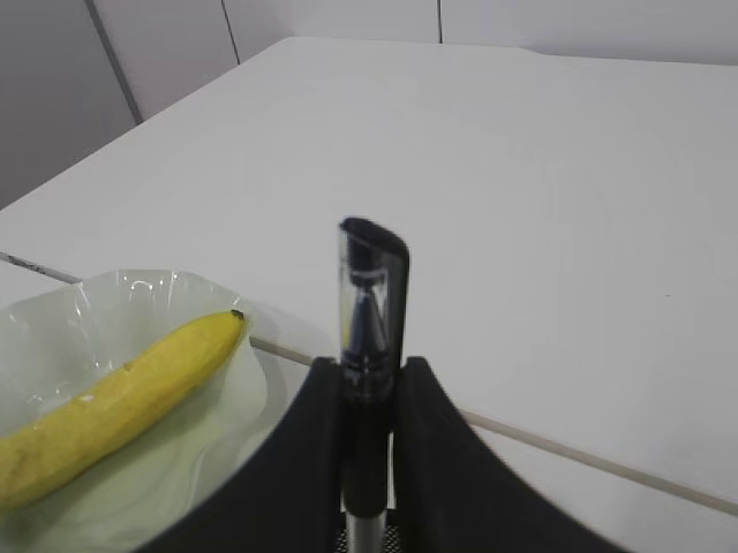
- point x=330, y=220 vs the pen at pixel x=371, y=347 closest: The pen at pixel x=371, y=347.
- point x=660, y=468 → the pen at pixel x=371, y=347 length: 258 mm.
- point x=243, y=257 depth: 494 mm.
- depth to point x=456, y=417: 90 mm.
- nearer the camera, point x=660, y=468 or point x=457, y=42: Point x=660, y=468.
